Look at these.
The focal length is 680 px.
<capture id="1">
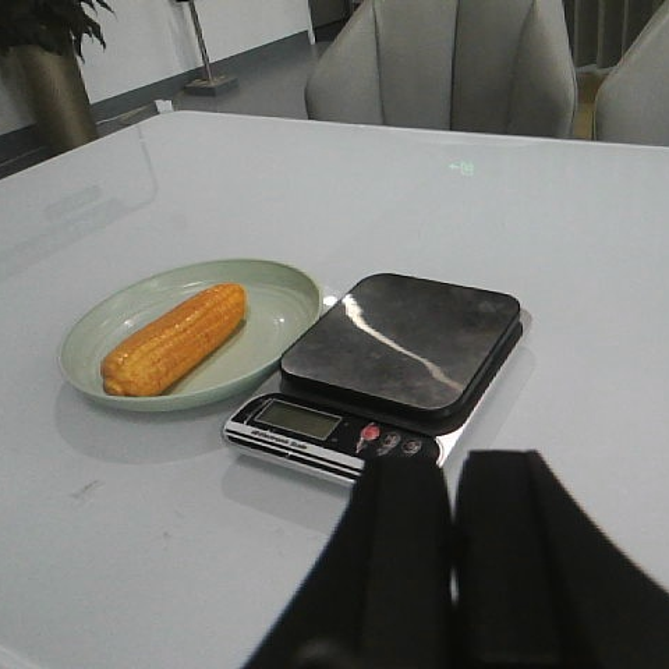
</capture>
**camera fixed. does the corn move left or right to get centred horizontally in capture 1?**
right

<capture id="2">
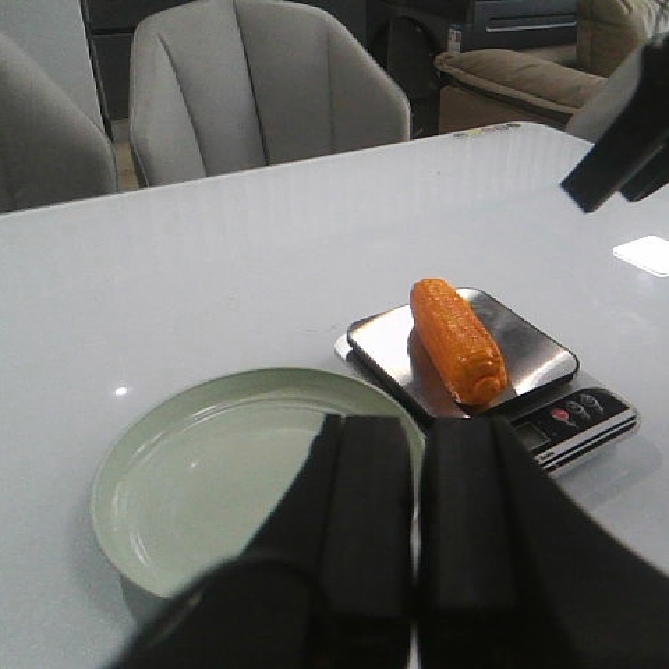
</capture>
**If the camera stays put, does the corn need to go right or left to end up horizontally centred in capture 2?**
left

